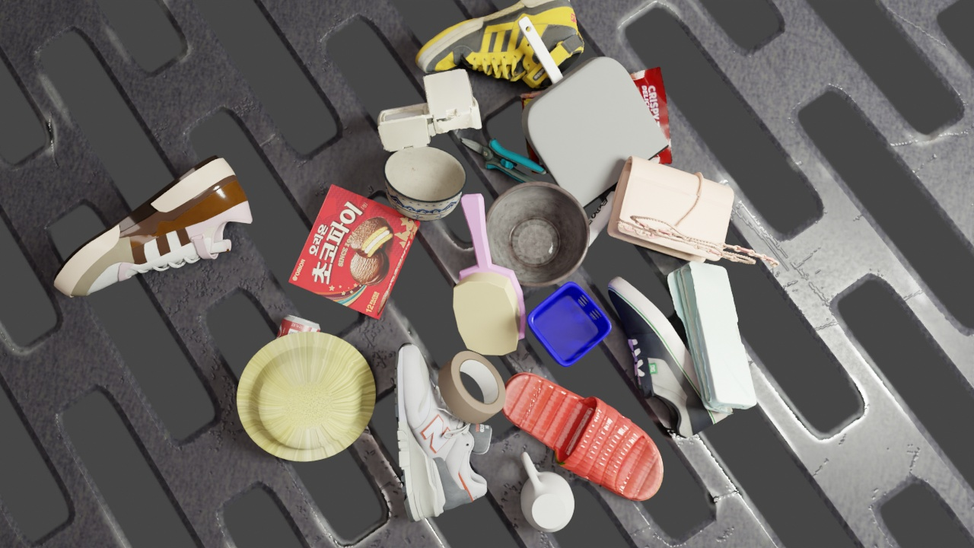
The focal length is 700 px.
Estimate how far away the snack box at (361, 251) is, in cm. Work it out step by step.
Opposite edges: (374, 200), (332, 301)
Real size parallel to the image plane ≈ 15.6 cm
Apparent size = √((374 - 332)² + (301 - 200)²) = 109 px
Distance from the camera = focal length · real size / apparent size = 700 · 15.6 / 109 = 100.2 cm
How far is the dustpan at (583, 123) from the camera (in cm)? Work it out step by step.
Opposite edges: (519, 20), (621, 172)
Real size parallel to the image plane ≈ 24.9 cm
Apparent size = √((621 - 519)² + (172 - 20)²) = 183 px
Distance from the camera = focal length · real size / apparent size = 700 · 24.9 / 183 = 95.2 cm
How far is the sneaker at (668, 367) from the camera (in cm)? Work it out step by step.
Opposite edges: (610, 281), (702, 431)
Real size parallel to the image plane ≈ 23.7 cm
Apparent size = √((702 - 610)² + (431 - 281)²) = 176 px
Distance from the camera = focal length · real size / apparent size = 700 · 23.7 / 176 = 94.3 cm
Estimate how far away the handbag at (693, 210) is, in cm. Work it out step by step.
Opposite edges: (610, 218), (779, 263)
Real size parallel to the image plane ≈ 22.7 cm
Apparent size = √((779 - 610)² + (263 - 218)²) = 175 px
Distance from the camera = focal length · real size / apparent size = 700 · 22.7 / 175 = 90.8 cm
